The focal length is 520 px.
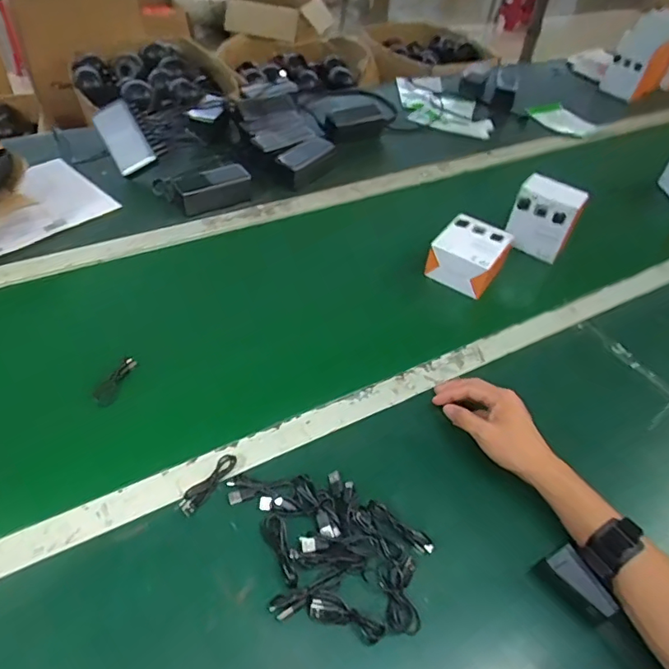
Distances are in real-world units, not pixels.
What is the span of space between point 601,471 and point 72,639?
0.607m

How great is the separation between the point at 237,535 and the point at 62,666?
0.586ft

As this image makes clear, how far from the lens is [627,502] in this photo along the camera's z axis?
0.631m

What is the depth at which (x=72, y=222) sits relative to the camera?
852 millimetres

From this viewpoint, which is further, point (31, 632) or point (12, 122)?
point (12, 122)

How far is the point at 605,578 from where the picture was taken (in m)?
0.489

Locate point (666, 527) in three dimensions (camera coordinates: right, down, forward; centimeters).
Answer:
(39.2, 22.7, 61.2)

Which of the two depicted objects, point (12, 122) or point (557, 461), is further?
point (12, 122)

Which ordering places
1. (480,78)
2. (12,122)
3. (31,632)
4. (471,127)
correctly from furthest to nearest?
(12,122)
(480,78)
(471,127)
(31,632)

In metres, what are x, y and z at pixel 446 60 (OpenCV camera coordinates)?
(0.554, -1.358, 2.540)

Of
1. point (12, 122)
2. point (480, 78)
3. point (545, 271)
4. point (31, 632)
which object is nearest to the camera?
point (31, 632)

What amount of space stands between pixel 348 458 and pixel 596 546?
0.856 feet

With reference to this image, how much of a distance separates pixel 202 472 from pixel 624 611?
0.432 meters

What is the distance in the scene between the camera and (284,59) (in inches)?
85.21

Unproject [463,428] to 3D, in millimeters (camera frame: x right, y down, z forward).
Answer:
(149, 108, 597)

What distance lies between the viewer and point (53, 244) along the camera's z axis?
2.776 ft

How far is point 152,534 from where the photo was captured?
1.716 feet

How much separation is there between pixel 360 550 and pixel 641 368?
0.474 metres

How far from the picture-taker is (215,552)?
516 millimetres

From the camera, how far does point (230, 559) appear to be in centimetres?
51.1

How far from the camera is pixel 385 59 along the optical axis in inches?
84.40

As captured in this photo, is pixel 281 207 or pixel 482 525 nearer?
pixel 482 525

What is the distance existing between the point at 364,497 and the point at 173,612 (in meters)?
0.215
